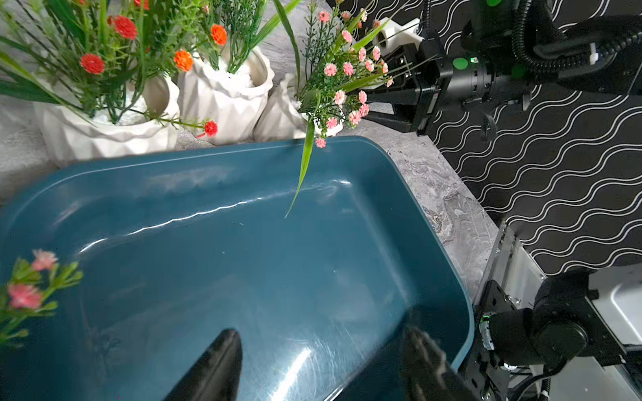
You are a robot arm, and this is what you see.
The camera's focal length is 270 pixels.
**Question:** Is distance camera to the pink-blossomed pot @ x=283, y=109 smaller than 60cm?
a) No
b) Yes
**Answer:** b) Yes

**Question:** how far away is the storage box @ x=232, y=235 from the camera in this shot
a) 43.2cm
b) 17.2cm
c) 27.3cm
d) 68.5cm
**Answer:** c) 27.3cm

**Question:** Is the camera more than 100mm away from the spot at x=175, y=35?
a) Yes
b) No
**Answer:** a) Yes

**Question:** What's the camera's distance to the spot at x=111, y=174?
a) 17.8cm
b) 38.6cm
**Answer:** a) 17.8cm

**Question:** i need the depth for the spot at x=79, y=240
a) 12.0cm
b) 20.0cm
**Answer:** b) 20.0cm

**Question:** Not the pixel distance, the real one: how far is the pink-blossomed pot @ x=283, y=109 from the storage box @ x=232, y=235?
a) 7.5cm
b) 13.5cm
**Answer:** b) 13.5cm

